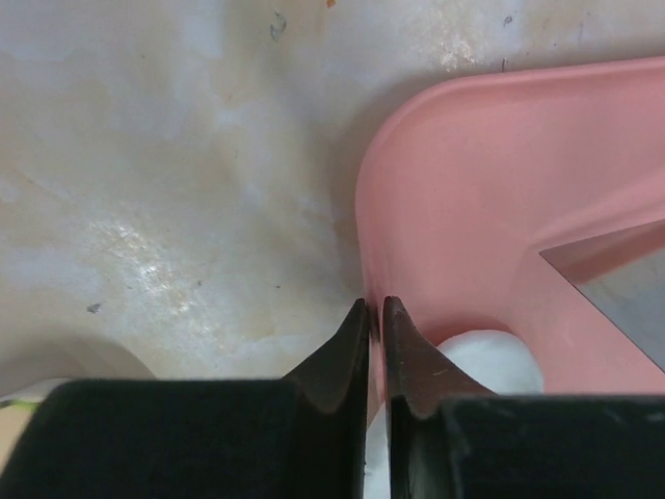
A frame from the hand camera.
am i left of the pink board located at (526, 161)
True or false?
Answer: True.
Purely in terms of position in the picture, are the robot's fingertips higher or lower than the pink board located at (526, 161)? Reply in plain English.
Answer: The robot's fingertips are lower in the picture.
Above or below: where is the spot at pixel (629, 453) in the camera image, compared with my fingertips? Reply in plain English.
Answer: In the camera image, the spot at pixel (629, 453) is below the fingertips.
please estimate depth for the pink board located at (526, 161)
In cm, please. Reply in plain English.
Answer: Estimated at 14.8 cm.
